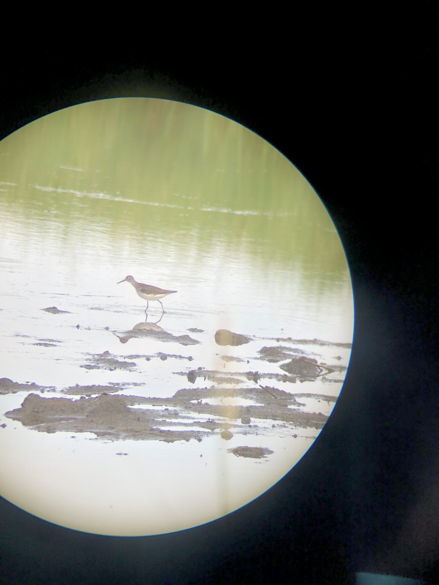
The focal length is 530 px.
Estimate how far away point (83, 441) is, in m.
1.807
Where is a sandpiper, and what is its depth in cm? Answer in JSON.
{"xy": [147, 291], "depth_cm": 180.9}
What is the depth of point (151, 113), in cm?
181.7
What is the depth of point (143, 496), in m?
1.824
